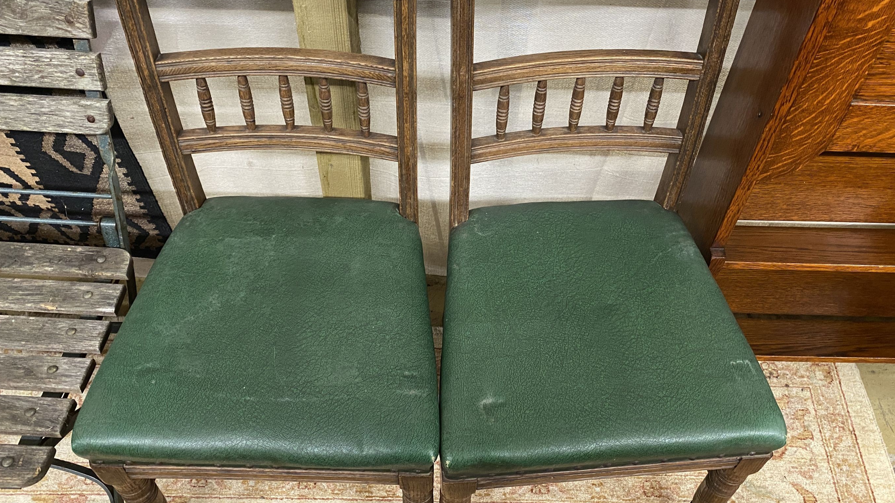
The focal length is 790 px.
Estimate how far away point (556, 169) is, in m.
1.414
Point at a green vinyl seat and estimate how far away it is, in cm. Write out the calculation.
Position in the image: (273, 344)
Opposite edges: (86, 398), (426, 303)
Size in pixels = sqrt((426 - 86)^2 + (398 - 303)^2) = 353 px
Actual size: about 45.3 cm
Distance = focal length * actual size / size in pixels = 790 * 45.3 / 353 = 101.4 cm
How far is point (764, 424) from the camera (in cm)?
97.1
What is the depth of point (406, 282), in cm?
110.1
